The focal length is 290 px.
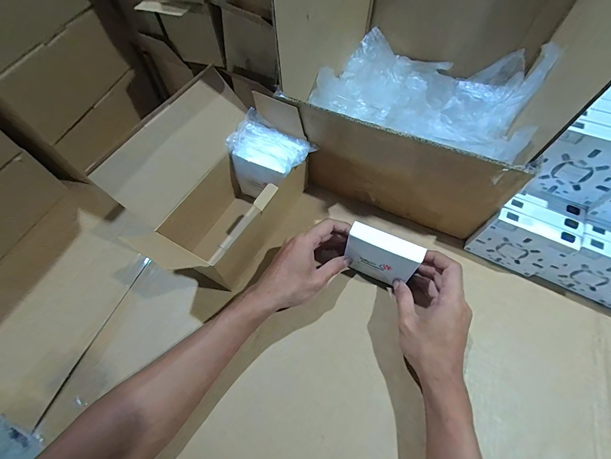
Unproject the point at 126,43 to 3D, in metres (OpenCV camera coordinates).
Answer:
(-0.291, -0.301, 0.458)

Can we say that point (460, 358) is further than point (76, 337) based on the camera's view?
No

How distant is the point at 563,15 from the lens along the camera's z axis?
0.426 metres

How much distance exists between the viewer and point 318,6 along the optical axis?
35.5cm

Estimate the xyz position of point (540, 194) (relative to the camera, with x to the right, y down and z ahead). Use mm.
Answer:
(289, -43, 377)

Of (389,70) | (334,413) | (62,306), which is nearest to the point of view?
(334,413)

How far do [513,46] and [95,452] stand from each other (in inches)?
29.43

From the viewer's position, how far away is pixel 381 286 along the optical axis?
40.9 cm

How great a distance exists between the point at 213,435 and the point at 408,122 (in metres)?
0.479

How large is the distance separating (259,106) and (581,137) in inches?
14.33

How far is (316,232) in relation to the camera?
365 millimetres

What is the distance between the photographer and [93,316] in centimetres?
37.8

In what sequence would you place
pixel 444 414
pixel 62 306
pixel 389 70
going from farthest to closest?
pixel 389 70, pixel 62 306, pixel 444 414

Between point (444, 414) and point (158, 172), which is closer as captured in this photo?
point (444, 414)

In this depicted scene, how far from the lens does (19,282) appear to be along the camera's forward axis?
0.433m

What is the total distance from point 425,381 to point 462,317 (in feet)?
0.250

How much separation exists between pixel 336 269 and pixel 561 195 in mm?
285

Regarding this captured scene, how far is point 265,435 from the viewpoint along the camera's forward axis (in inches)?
12.75

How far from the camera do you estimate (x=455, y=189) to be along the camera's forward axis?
360 millimetres

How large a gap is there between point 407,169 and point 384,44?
298 mm

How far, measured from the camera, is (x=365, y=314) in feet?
1.275

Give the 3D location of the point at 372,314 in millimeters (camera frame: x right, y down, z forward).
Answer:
(86, 111, 388)

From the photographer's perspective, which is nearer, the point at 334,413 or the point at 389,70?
the point at 334,413
